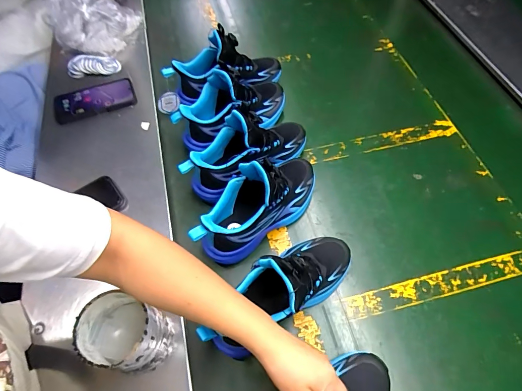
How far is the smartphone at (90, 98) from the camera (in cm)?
69.5
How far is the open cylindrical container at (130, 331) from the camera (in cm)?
40.5
